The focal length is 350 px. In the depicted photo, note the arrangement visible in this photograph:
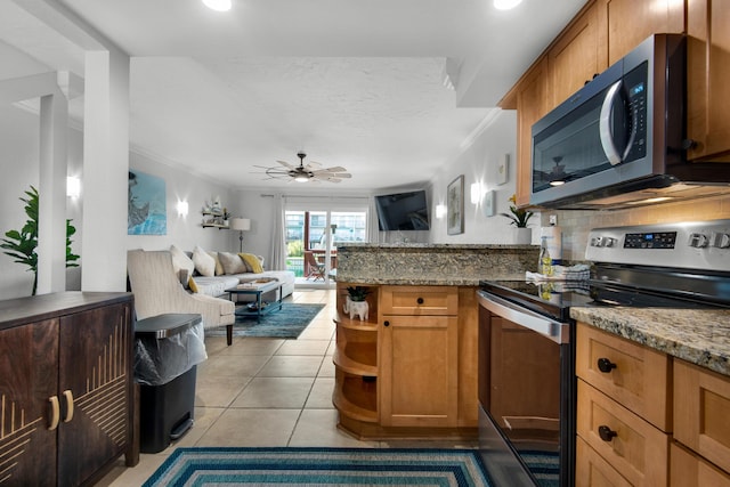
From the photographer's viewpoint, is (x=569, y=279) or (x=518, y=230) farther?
(x=518, y=230)

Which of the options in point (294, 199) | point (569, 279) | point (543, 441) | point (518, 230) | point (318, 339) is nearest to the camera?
point (543, 441)

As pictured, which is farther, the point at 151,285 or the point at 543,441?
the point at 151,285

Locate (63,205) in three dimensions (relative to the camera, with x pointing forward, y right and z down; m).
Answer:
(2.20, -1.87, -0.23)

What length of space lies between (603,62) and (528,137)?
685 millimetres

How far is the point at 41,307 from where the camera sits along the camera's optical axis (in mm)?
1327

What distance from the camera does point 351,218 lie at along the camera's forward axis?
27.8 feet

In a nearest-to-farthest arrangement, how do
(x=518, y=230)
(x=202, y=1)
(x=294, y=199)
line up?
(x=202, y=1), (x=518, y=230), (x=294, y=199)

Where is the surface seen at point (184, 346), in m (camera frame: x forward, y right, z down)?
(1.93, -0.99, 0.56)

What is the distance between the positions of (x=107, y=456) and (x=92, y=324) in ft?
1.94

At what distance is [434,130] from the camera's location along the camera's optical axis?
4191 millimetres

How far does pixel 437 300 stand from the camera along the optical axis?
75.0 inches

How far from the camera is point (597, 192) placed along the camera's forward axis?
137cm

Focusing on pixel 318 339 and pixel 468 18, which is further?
pixel 318 339

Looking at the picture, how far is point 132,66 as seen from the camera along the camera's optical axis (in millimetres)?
2711

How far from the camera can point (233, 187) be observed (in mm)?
8180

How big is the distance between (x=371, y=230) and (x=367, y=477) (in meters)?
6.78

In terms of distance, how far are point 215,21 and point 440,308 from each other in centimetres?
180

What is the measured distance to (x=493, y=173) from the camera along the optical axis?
360cm

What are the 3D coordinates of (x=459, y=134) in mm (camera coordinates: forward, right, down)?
(4285, 1138, -1324)

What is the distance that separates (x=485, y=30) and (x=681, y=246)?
128cm

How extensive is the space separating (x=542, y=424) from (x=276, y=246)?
7.49 m

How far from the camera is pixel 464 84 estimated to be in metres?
2.36
